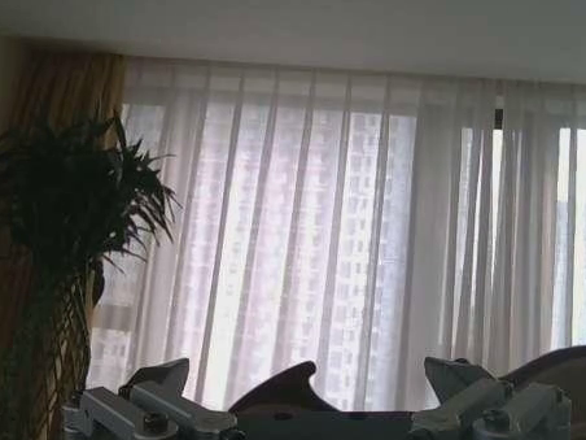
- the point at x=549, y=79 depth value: 96 inches.
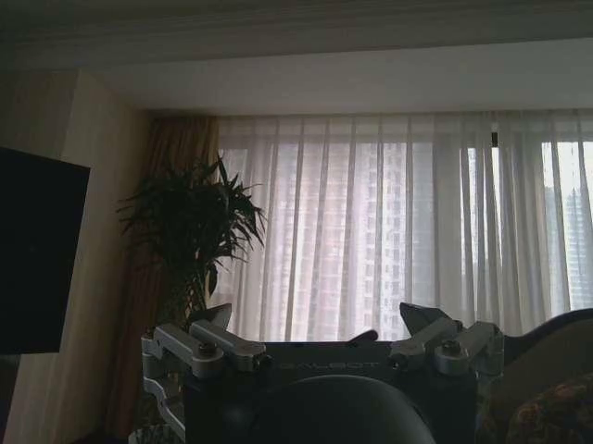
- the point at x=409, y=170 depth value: 98 inches.
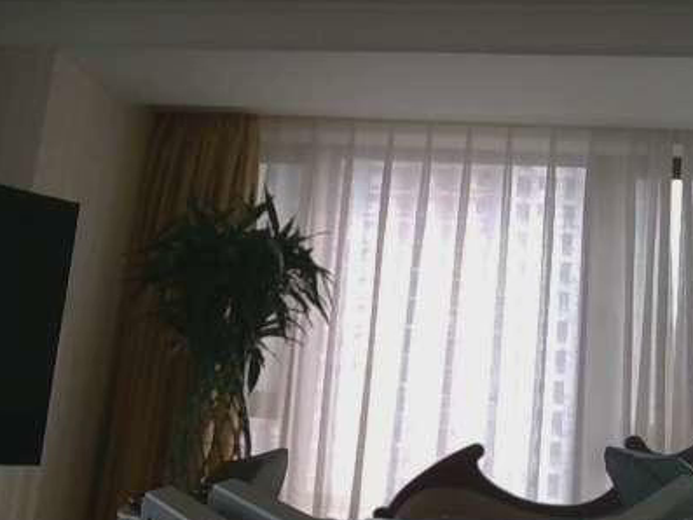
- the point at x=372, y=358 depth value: 123 inches.
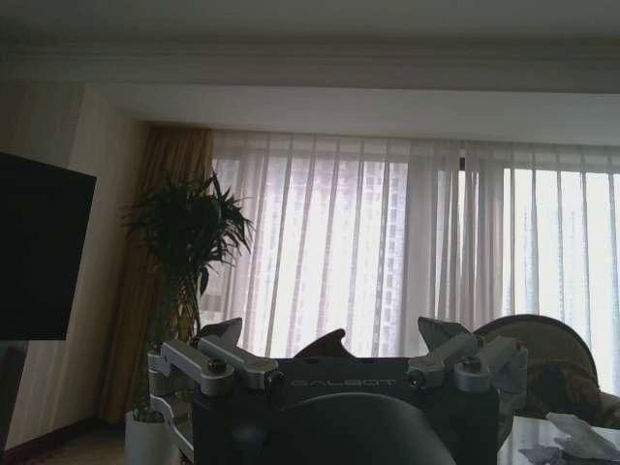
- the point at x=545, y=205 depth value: 109 inches.
